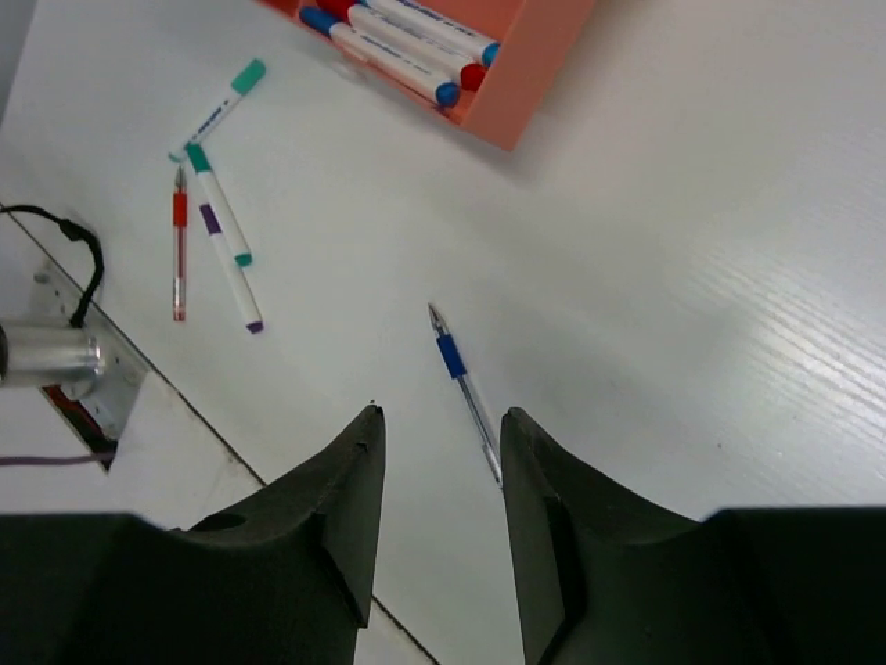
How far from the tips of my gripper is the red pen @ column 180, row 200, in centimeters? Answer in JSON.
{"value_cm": 43.3}

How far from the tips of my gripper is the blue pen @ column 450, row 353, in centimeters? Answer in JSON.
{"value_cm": 21.4}

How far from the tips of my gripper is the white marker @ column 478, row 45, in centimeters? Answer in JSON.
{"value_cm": 20.6}

